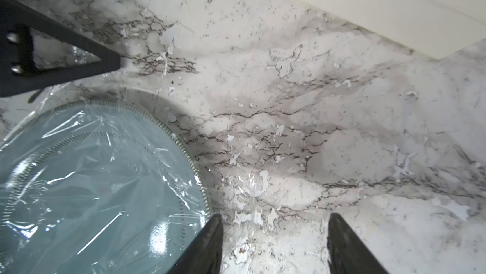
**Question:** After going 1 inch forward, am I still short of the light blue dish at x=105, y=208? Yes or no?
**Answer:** yes

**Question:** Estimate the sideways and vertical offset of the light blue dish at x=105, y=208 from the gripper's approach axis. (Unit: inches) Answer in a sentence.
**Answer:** It's 6.2 inches to the left and 2.5 inches down in the gripper's frame.

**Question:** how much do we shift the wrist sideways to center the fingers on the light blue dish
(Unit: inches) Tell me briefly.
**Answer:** Looks like 6.2 inches to the left.

